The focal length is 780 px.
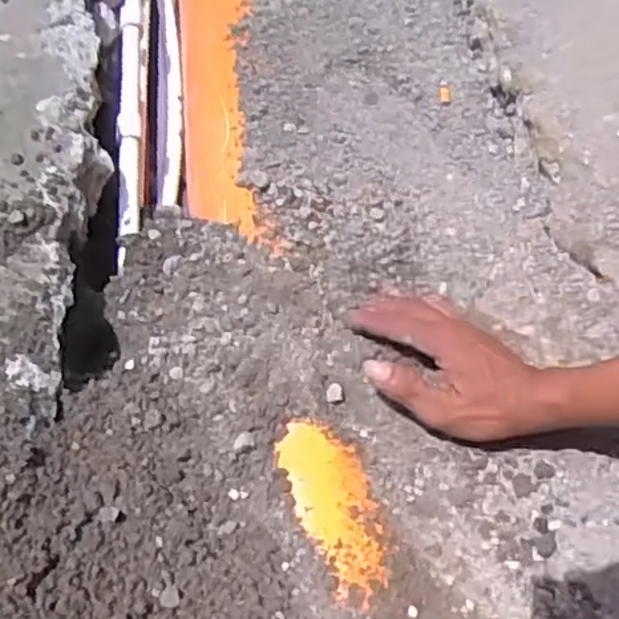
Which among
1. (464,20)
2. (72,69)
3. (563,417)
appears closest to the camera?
(563,417)

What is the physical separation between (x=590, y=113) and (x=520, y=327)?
21.3cm

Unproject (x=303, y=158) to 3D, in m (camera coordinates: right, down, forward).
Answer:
(-0.006, -0.142, 0.740)

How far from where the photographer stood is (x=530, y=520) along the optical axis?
20.69 inches

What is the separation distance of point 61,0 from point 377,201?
1.500 feet

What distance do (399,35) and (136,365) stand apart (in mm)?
499

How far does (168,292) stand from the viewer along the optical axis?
2.145ft

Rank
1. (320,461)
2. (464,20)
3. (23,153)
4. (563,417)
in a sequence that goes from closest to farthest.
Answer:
1. (563,417)
2. (320,461)
3. (23,153)
4. (464,20)

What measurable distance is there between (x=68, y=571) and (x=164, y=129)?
659 millimetres

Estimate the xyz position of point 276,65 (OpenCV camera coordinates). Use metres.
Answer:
(-0.036, -0.265, 0.854)

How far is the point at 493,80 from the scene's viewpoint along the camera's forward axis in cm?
80.2

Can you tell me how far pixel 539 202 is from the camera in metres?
0.684

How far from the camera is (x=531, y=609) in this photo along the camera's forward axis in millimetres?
492

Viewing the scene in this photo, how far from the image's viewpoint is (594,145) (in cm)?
67.1

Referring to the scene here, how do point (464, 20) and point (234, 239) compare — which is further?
point (464, 20)

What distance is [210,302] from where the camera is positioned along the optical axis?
0.634m

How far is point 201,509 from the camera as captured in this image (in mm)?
524

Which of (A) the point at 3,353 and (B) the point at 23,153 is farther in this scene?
(B) the point at 23,153

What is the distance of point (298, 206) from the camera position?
2.302 feet

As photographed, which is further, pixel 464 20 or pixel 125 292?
pixel 464 20

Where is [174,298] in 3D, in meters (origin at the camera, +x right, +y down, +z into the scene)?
(-0.113, -0.009, 0.651)

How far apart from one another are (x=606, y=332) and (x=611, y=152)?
17.0 cm

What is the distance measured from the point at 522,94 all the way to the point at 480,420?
1.197ft
